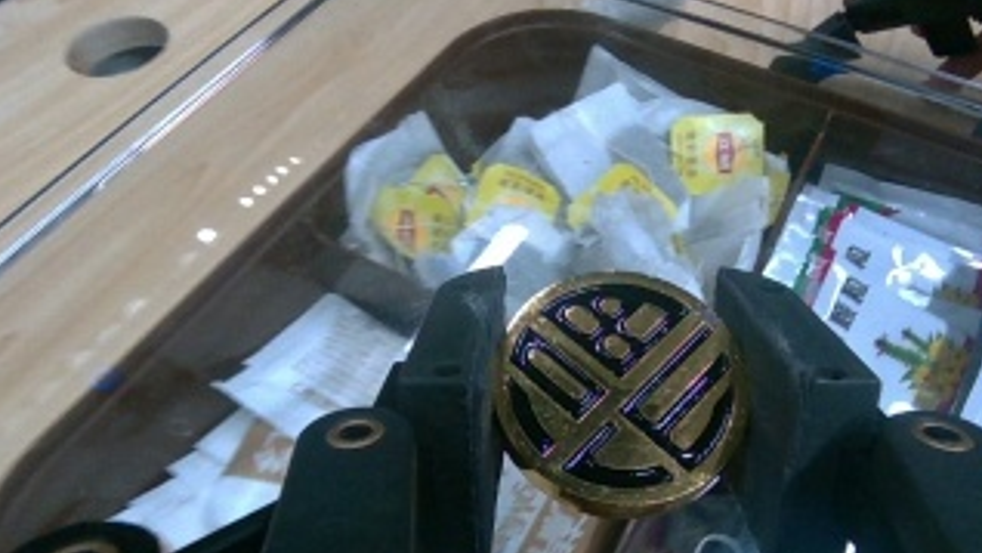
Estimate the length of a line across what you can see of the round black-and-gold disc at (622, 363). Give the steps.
Real span ≈ 3.4 cm
Opposite edges: (622, 273), (622, 517)
Span in the image = 517 - 273 = 244 px
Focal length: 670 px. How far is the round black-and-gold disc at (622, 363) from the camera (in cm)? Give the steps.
Depth = focal length * real span / span in the image = 670 * 3.4 / 244 = 9.3 cm
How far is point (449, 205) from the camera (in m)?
0.224
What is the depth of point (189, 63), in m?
0.330
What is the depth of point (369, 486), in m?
0.065
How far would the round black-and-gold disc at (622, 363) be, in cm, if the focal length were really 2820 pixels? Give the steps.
Depth = focal length * real span / span in the image = 2820 * 3.4 / 244 = 39.3 cm
